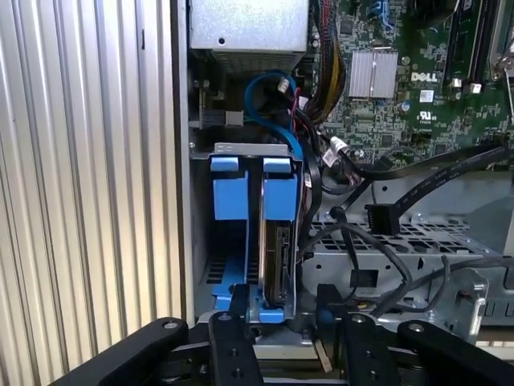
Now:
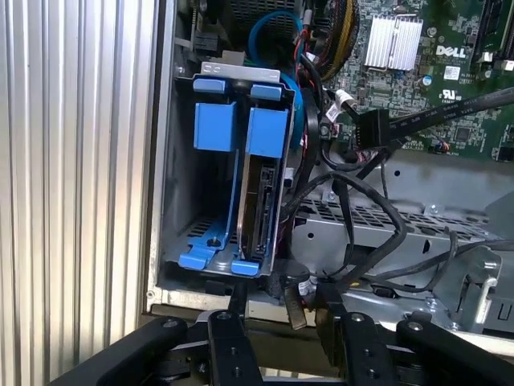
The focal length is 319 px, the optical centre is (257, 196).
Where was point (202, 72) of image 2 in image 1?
[216, 152]
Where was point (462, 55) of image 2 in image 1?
[434, 79]
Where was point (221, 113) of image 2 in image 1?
[236, 186]
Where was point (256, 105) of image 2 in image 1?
[268, 176]
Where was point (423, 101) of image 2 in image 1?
[403, 124]
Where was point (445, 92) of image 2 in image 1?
[422, 113]
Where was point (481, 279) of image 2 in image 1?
[472, 296]
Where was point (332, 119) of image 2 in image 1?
[330, 164]
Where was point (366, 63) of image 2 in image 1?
[350, 94]
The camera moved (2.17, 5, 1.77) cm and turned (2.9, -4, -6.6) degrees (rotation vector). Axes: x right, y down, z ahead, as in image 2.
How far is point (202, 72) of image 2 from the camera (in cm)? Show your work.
Match in image 1: (216, 152)
Lens distortion: small
Without the rotation = (216, 152) rotated by (-2.9, 4, 6.6) degrees = (243, 165)
Disparity in y = 165 − 72 = 93 px
Pixels from centre = 165 − 196 = -31 px
Depth = (focal length × move down − pixels from centre × move ahead) / disparity = (319 × 5 − (-31) × 1.77) / 93 = (1595 − (-54.87)) / 93 = 1649.87 / 93 = 17.7 cm
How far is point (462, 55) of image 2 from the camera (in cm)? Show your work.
Match in image 1: (434, 79)
Lens distortion: small
Without the rotation = (434, 79) rotated by (-2.9, 4, 6.6) degrees = (473, 115)
Disparity in y = 115 − 55 = 60 px
Pixels from centre = 115 − 196 = -81 px
Depth = (focal length × move down − pixels from centre × move ahead) / disparity = (319 × 5 − (-81) × 1.77) / 60 = (1595 − (-143.37)) / 60 = 1738.37 / 60 = 29.0 cm
